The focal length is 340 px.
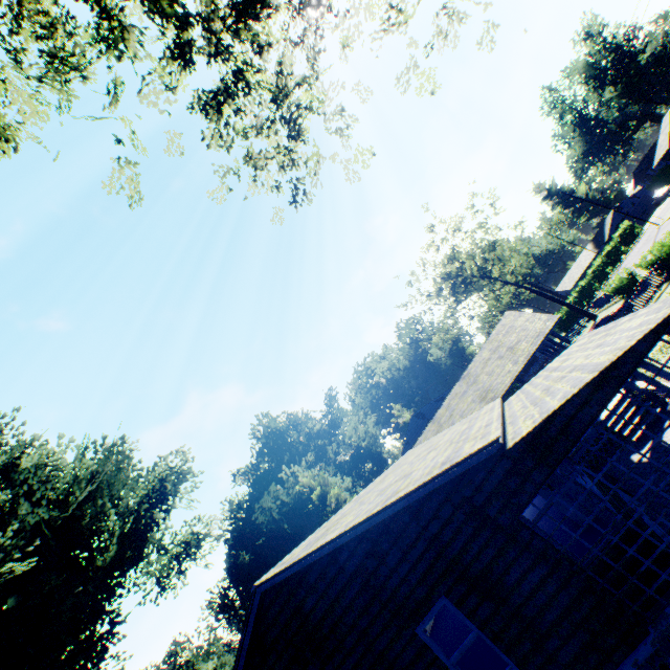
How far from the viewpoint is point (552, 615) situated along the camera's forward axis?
19.6ft

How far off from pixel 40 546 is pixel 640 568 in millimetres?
34180

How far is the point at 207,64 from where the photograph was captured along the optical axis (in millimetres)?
8938

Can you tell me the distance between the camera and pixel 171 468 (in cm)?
2970

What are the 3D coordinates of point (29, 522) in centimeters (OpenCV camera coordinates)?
(-2192, 1350, 2406)

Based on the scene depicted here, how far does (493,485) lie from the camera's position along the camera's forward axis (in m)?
6.12

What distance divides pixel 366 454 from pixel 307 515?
1289 centimetres

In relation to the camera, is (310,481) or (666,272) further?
(310,481)

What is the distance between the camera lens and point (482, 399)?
16547 mm

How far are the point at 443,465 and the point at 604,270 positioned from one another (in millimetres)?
66493

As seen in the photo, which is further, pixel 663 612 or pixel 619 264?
pixel 619 264

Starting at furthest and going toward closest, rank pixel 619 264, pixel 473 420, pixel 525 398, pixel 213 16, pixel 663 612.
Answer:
pixel 619 264, pixel 473 420, pixel 525 398, pixel 213 16, pixel 663 612

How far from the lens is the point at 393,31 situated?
30.1ft

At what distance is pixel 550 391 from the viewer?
25.5 ft

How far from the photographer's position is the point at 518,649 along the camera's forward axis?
20.1ft

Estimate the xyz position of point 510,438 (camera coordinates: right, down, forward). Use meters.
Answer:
(3.49, 2.05, 6.67)

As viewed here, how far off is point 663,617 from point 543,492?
181 inches

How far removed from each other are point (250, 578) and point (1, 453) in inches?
1162

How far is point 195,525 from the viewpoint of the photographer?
32469mm

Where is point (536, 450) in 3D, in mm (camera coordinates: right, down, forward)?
(3539, 2031, 5883)

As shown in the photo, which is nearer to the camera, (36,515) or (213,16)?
(213,16)

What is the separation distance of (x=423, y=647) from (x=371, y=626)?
1.13 m

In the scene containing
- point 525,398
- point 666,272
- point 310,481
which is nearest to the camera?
point 525,398
